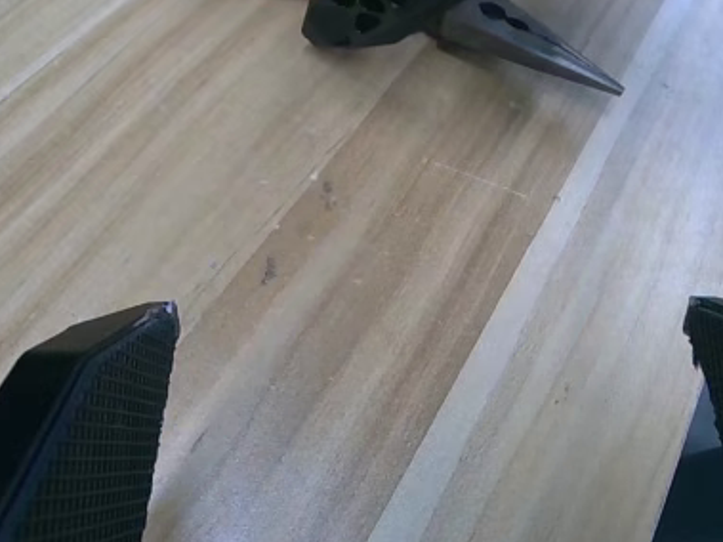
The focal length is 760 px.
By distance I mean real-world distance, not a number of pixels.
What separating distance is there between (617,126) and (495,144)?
40 mm

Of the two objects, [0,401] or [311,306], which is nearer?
[0,401]

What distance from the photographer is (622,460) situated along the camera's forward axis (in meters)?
0.170

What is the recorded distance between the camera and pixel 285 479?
0.515 feet

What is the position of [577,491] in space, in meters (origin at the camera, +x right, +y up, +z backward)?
(0.047, -0.048, -0.165)

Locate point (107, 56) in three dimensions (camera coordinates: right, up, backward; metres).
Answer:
(-0.070, 0.059, -0.207)

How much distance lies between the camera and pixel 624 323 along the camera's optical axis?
0.188 meters

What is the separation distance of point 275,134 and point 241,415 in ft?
0.254

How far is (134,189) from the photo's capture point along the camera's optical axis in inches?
7.33

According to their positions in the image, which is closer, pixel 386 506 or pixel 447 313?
pixel 386 506

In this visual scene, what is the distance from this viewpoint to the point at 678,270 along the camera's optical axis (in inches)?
7.83

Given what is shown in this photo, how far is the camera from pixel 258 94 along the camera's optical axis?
0.207 meters

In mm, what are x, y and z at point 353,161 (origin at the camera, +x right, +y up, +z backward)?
(-2, 29, -200)

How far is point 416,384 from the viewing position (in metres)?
0.172

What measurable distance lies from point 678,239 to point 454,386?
8.0 cm

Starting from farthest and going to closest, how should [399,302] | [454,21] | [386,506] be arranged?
[454,21] > [399,302] > [386,506]

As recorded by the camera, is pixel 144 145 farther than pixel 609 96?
No

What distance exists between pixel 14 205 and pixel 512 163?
0.128 meters

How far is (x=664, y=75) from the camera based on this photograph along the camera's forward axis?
23.5cm

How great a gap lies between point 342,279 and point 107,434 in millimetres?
107

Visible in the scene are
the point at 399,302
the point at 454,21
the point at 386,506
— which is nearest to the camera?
the point at 386,506

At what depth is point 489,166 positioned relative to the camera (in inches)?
8.11

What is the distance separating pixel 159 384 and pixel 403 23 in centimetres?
13.0
